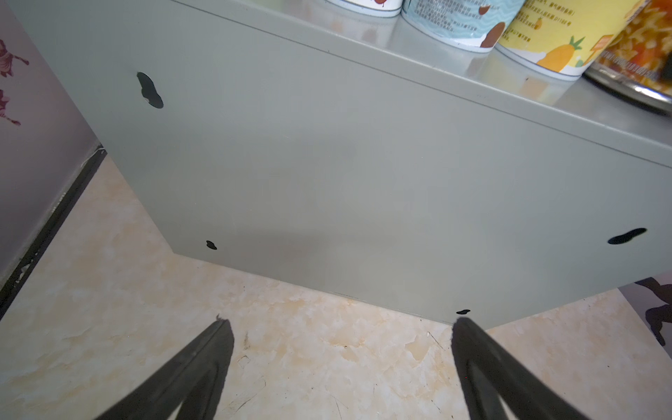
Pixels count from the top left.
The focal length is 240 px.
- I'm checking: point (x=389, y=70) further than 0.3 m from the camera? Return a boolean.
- false
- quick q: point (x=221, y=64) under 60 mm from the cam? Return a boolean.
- false
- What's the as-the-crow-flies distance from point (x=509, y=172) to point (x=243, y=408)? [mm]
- Roughly 373 mm in a straight line.
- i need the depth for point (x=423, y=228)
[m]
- Close to 0.223 m.
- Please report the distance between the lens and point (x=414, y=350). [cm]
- Somewhere near 37.0 cm.
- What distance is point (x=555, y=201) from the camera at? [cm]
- I'd estimate 17.7 cm.
